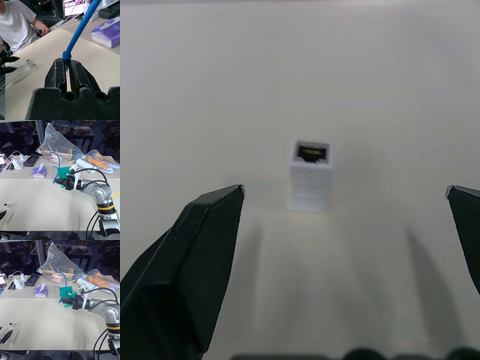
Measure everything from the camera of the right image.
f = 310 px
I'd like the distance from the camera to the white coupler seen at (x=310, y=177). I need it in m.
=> 0.14 metres.
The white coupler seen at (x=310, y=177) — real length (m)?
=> 0.03 metres.
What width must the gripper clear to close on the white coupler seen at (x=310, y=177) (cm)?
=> 2 centimetres.
